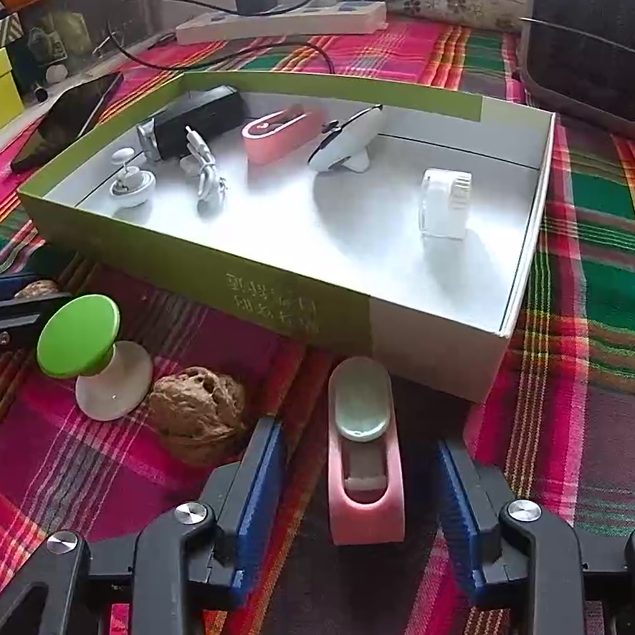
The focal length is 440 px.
### If you stretched a string from the pink-and-mint clip at (364, 466) straight to the pink clip at (292, 126), how long would it be? Roughly is fine. Don't use digits.
nineteen centimetres

### How far away from the viewer does the pink clip at (292, 126) sit? Roughly is fine. Don't use digits.
twenty-two centimetres

### Compared to 3 centimetres, is the pink-and-mint clip at (364, 466) wider?
nope

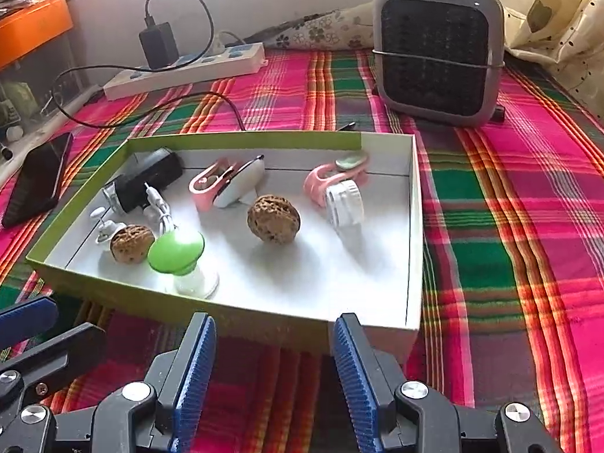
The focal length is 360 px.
### If you stretched a string from the phone at (34, 194) straight to the plaid cloth at (567, 301), how long would it be? Roughly is fine. Don't use digits.
forty-six centimetres

### How far away from the viewer does the phone at (34, 194) sit? Roughly is fine. Don't use digits.
thirty-two centimetres

### Compared to 5 centimetres, is the walnut at (272, 214) wider?
nope

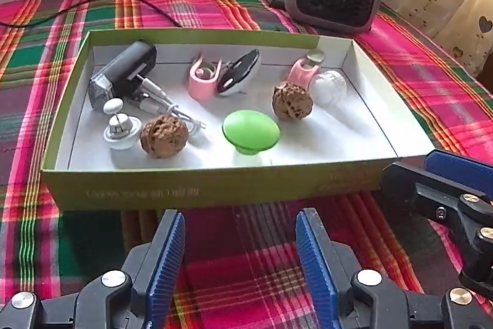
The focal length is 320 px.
### How far away from the viewer does the walnut at (163, 136) sit? Roughly is fine. Don't use digits.
eighteen centimetres

